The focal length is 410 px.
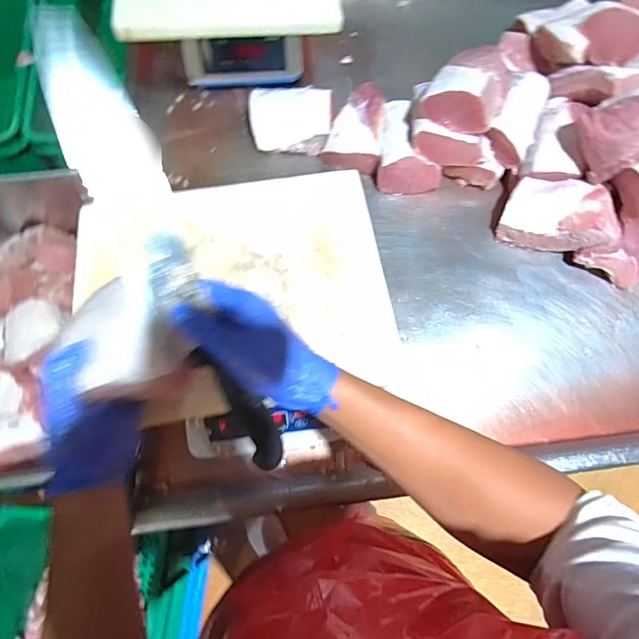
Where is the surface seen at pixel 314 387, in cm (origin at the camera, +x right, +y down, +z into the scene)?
(-0.4, 5.0, 30.5)

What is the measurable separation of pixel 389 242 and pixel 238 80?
472mm

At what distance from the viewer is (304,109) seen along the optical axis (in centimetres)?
78.4

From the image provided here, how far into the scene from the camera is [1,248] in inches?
41.58

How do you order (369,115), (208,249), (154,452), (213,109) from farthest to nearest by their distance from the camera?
(213,109) > (369,115) > (154,452) > (208,249)

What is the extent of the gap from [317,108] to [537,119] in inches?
15.91

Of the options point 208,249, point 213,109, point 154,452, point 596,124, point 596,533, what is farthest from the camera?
point 213,109

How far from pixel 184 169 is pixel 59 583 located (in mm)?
678

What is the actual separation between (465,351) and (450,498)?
39.9 cm

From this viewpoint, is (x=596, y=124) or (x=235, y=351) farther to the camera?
(x=596, y=124)

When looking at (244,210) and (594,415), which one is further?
(594,415)

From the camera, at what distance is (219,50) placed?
2.616 feet

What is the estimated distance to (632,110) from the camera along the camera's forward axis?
2.107ft

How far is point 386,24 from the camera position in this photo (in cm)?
103.6

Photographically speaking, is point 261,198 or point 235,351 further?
point 261,198

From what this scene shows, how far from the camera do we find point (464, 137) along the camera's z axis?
2.329ft

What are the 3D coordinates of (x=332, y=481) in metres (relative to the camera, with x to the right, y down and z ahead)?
(0.019, 0.232, 0.586)

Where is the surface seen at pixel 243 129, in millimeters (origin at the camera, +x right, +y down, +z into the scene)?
(-153, -380, 824)

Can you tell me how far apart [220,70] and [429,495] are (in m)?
0.86

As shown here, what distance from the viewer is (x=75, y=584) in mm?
318

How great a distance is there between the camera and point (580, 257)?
2.342ft

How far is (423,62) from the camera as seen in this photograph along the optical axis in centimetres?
110.1

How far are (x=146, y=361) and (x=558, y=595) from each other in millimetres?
336
